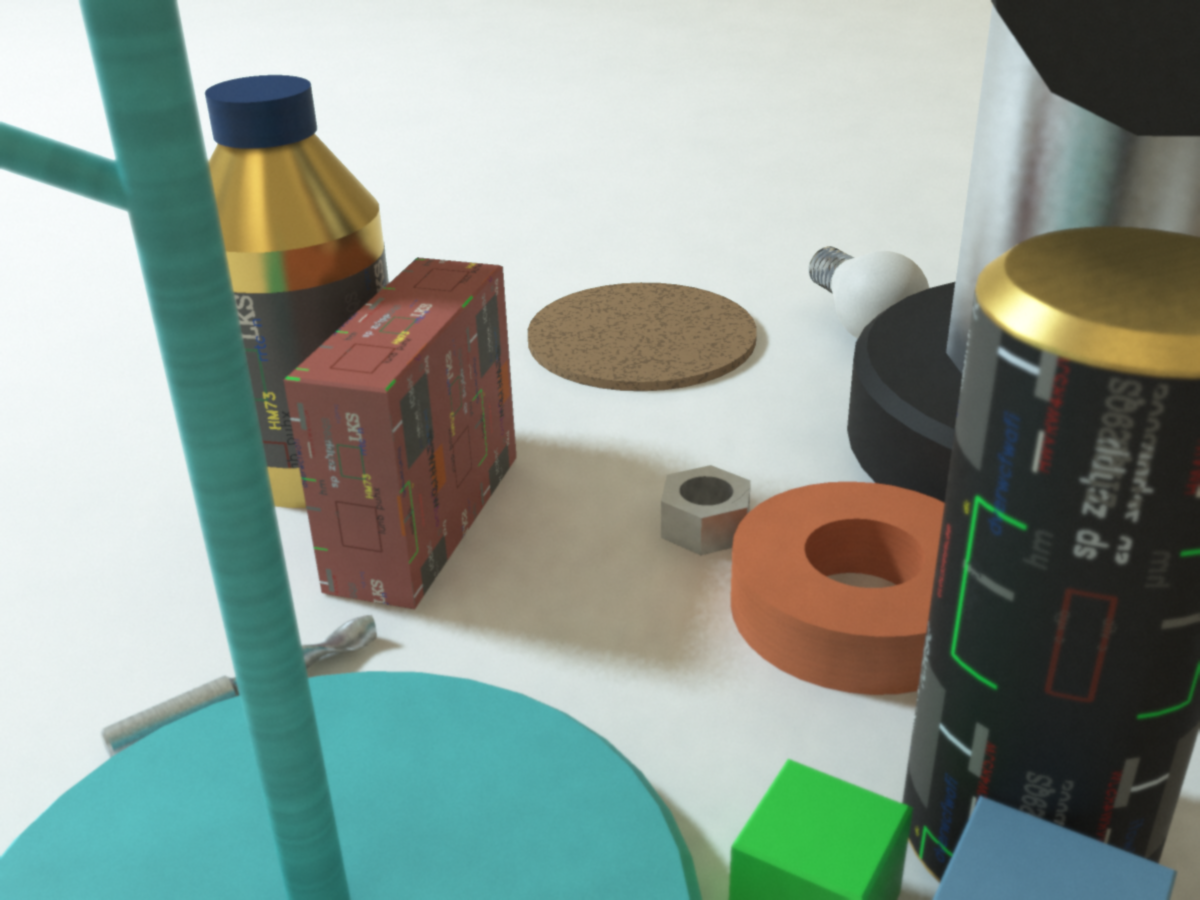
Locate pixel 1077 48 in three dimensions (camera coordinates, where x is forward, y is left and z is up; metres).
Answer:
(0.293, -0.113, 0.095)

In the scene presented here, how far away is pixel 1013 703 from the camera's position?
0.738ft

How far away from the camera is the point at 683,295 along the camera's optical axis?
0.518 meters

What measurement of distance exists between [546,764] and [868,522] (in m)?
0.123

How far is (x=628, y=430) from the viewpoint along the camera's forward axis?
1.415ft

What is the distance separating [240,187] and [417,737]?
0.546 feet

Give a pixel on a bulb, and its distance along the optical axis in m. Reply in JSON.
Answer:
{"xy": [865, 283], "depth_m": 0.463}

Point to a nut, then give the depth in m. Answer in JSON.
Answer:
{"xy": [700, 520], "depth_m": 0.360}

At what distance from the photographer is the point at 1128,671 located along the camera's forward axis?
0.699ft

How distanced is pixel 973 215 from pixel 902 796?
17.6 cm

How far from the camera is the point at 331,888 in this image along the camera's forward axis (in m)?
0.234

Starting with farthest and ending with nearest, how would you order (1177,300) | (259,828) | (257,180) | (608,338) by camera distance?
(608,338), (257,180), (259,828), (1177,300)

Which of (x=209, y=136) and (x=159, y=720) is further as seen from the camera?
(x=209, y=136)

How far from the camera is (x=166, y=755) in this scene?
0.283 metres

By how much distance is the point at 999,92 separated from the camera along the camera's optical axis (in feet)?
1.125

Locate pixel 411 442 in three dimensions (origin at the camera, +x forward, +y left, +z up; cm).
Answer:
(33.0, 5.0, 0.2)

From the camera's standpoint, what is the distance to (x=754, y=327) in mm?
490

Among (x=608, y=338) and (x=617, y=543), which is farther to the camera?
(x=608, y=338)

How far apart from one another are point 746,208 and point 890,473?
26.8 centimetres
